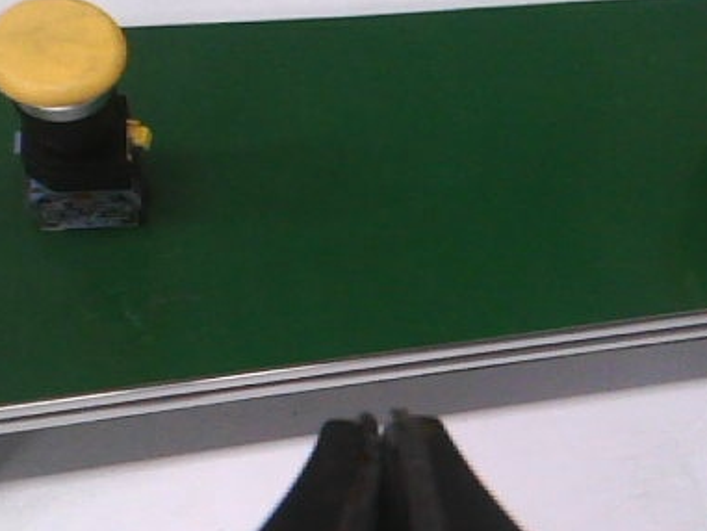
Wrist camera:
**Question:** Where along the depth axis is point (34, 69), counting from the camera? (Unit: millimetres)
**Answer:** 244 mm

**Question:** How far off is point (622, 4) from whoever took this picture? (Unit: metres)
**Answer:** 0.388 m

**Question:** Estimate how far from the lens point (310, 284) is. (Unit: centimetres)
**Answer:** 30.9 cm

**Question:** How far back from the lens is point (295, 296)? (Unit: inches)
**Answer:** 12.0 in

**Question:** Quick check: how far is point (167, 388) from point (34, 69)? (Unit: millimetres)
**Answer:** 103 mm

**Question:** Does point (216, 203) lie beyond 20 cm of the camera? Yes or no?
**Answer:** Yes

